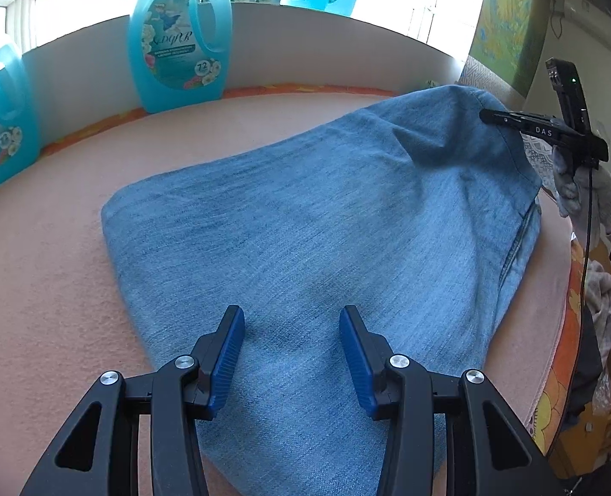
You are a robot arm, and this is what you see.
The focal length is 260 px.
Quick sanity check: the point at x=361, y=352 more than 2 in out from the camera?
yes
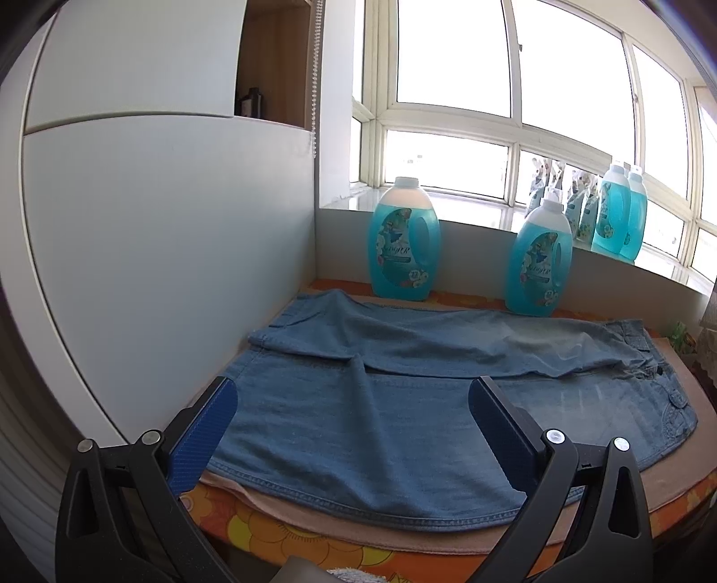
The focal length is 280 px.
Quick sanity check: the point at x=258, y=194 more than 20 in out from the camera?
no
